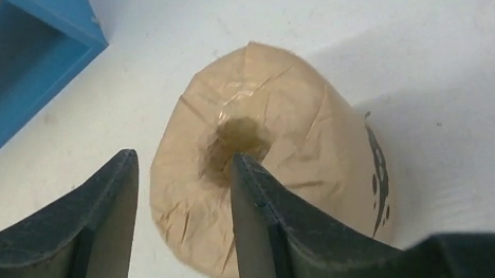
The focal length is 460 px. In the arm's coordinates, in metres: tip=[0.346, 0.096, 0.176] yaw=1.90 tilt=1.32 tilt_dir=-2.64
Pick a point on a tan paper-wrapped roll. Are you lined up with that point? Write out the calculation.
Tan paper-wrapped roll: at (262, 109)
Where the gripper would land if it went straight down: (344, 223)
Offset right in the picture ≈ 0.002 m
Offset up in the picture ≈ 0.037 m
Picture right, in the arm's axes = (cos(yaw), sin(yaw)) = (cos(1.90), sin(1.90)) = (-0.323, 0.946)
Picture up, in the arm's axes = (-sin(yaw), cos(yaw)) = (-0.946, -0.323)
Move = offset right × picture right + offset up × picture up = 0.002 × (-0.323, 0.946) + 0.037 × (-0.946, -0.323) = (-0.036, -0.010) m
Goal = tip + move = (0.346, 0.096) + (-0.036, -0.010) = (0.310, 0.086) m
Length of the move = √((-0.036)² + (-0.010)²) = 0.037 m
Lined up (within 0.02 m)? 0.037 ≥ 0.02, so no
